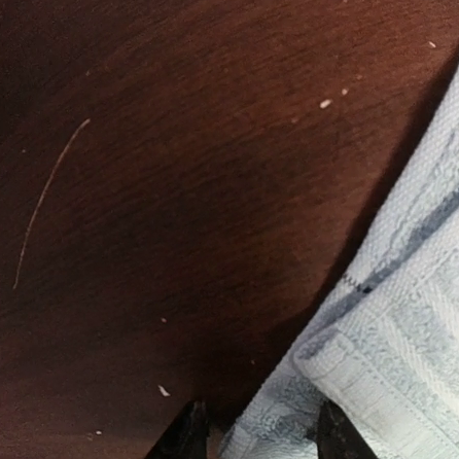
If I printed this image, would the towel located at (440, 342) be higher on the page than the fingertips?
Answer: Yes.
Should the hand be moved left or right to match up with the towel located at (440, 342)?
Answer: Right.
